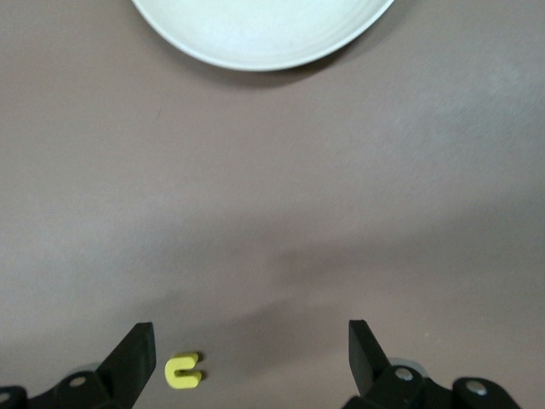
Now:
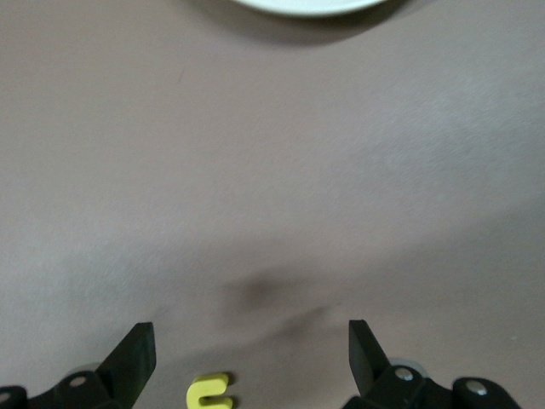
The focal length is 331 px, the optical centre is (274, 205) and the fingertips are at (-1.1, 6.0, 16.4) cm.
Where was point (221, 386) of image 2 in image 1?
[191, 362]
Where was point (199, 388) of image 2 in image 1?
[174, 363]
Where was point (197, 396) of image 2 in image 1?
[173, 369]
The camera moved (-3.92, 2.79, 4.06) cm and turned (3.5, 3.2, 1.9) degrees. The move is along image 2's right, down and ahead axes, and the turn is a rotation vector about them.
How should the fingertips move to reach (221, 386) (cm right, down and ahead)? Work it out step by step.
Same point in image 1: (191, 362)
Lens distortion: small
With the camera's turn undone = (191, 362) rotated by (-3.5, -3.2, -1.9) degrees = (174, 393)
Shift in x = 174 - 221 = -47 px
Pixels from centre = 174 - 274 = -100 px
Depth = (focal length × move right - pixels from centre × move ahead) / shift = (331 × (-3.92) - (-100) × 4.06) / (-47) = (-1297.52 - (-406)) / (-47) = -891.52 / (-47) = 19.0 cm
Right of the camera = (x - centre x) × depth / focal length = (221 - 274) × 19.0 / 331 = -3.0 cm
Down from the camera = (y - centre y) × depth / focal length = (386 - 205) × 19.0 / 331 = 10.4 cm
Offset = (right, down, depth) - fingertips = (-3.0, 10.4, 19.0) - (-1.1, 6.0, 16.4) = (-1.9, 4.4, 2.6) cm
Is that point where the fingertips would close? no
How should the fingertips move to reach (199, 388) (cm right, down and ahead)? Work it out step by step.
Same point in image 1: (174, 363)
Lens distortion: small
With the camera's turn undone = (174, 363) rotated by (-3.5, -3.2, -1.9) degrees = (156, 396)
Shift in x = 156 - 199 = -43 px
Pixels from centre = 156 - 274 = -118 px
Depth = (focal length × move right - pixels from centre × move ahead) / shift = (331 × (-3.92) - (-118) × 4.06) / (-43) = (-1297.52 - (-479.08)) / (-43) = -818.44 / (-43) = 19.0 cm
Right of the camera ≈ -4.4 cm
Down from the camera ≈ 10.6 cm
Offset = (right, down, depth) - fingertips = (-4.4, 10.6, 19.0) - (-1.1, 6.0, 16.4) = (-3.3, 4.6, 2.6) cm
Is that point where the fingertips would close? no
